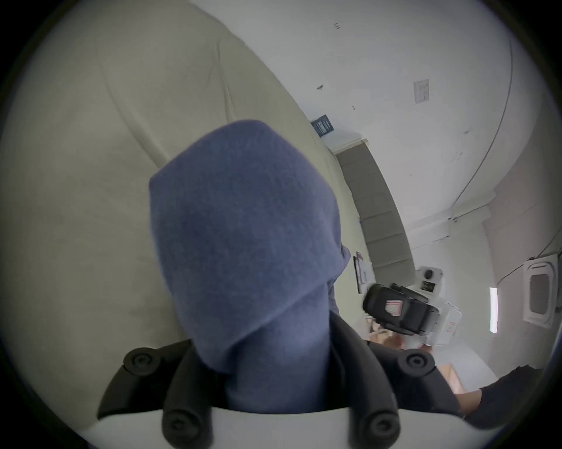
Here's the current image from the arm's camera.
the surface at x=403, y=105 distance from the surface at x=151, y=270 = 163.6 centimetres.
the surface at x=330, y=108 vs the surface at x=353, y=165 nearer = The surface at x=330, y=108.
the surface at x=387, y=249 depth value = 88.6 centimetres.
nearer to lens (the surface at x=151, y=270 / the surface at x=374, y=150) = The surface at x=151, y=270.
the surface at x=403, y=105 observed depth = 84.8 centimetres.
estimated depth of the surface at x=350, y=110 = 96.5 centimetres.
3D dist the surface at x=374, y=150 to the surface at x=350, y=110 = 58.1 centimetres.
